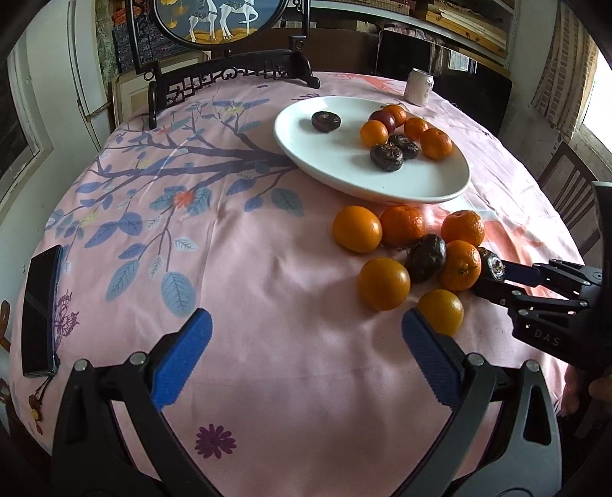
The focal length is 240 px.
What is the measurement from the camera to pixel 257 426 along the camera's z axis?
0.351 ft

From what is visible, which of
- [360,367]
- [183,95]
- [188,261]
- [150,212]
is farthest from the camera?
[183,95]

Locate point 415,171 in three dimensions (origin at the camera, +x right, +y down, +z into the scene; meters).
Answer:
(0.136, -0.088, 0.259)

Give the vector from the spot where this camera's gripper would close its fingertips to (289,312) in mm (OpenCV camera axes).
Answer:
(-11, 13, 27)

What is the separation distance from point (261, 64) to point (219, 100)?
148 millimetres

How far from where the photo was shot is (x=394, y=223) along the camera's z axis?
0.579ft

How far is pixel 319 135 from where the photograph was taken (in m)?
0.290

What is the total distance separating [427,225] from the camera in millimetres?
211

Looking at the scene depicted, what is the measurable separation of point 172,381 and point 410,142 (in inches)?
12.88

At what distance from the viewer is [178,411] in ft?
0.346

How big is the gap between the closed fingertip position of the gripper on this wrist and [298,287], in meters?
0.039

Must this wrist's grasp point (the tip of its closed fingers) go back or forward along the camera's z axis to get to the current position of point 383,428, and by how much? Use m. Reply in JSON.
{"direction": "back", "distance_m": 0.025}

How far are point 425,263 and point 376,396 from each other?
0.096 metres

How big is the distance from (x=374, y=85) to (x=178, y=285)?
65.6cm

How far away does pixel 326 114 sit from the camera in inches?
11.43

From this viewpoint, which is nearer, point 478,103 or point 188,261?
point 188,261

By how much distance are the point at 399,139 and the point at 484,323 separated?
23.3cm

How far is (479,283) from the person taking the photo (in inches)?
6.25

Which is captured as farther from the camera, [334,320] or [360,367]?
[334,320]

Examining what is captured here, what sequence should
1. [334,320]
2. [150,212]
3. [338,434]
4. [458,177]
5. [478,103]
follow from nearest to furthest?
[338,434] < [334,320] < [150,212] < [458,177] < [478,103]

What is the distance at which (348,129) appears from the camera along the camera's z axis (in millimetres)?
308

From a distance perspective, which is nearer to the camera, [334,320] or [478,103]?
[334,320]

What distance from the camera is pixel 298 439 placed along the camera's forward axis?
0.103 meters

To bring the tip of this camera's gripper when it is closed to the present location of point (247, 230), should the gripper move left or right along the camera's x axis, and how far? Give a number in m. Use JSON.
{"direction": "left", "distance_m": 0.050}

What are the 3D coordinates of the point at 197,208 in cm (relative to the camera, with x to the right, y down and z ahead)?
(-10.6, -3.3, 21.2)

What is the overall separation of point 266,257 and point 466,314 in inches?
6.81

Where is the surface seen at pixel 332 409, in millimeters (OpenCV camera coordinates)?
(16, 102, 116)
